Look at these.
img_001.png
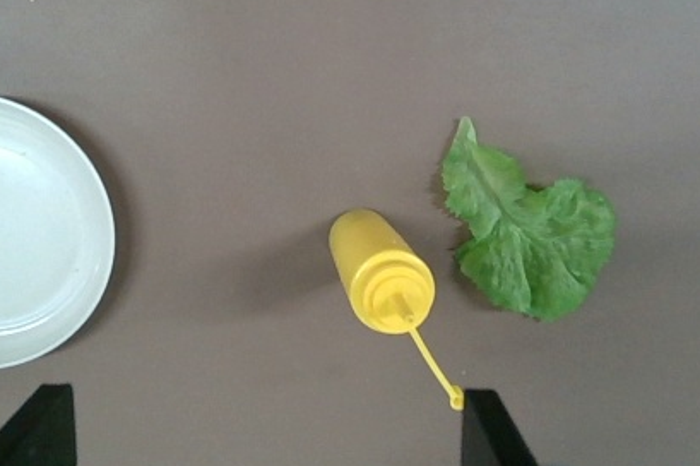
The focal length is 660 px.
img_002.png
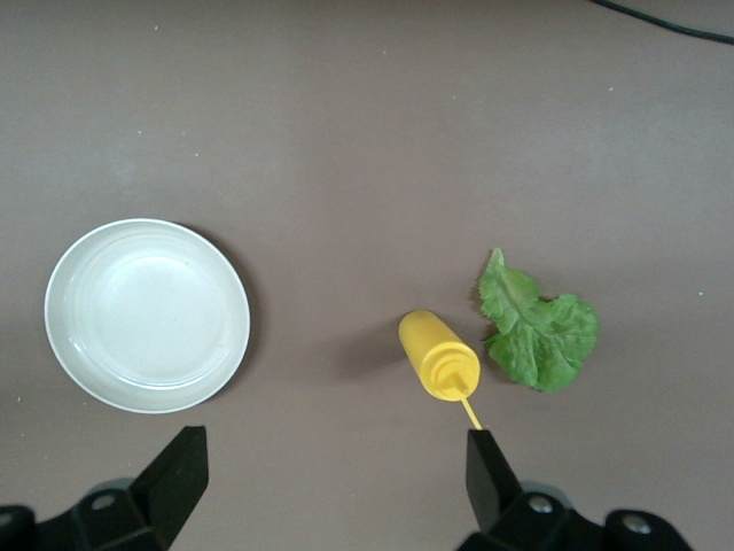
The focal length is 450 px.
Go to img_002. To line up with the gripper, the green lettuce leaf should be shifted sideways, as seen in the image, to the left.
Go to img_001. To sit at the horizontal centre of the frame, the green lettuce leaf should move left.
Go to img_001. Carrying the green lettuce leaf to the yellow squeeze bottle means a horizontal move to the left in the frame.
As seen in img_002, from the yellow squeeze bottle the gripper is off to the left.
